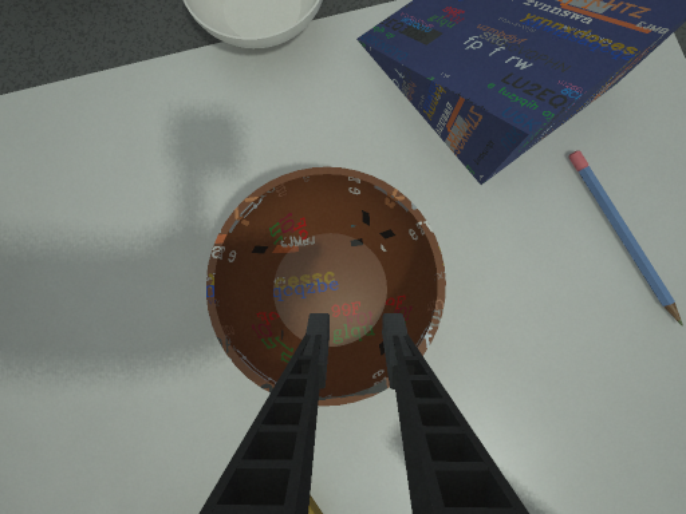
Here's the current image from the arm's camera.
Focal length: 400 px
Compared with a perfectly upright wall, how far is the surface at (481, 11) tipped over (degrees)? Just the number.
62
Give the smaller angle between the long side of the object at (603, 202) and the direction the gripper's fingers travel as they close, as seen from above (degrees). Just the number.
64
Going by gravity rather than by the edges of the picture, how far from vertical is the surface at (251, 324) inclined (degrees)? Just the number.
29
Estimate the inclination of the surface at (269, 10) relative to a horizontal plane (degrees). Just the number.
0
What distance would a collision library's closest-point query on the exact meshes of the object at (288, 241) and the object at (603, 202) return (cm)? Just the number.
12.5
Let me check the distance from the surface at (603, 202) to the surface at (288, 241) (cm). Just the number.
20.2
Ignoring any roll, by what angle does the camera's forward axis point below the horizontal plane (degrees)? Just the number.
80
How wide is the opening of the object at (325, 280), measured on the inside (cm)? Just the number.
11.4
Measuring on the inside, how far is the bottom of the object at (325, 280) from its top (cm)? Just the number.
4.7
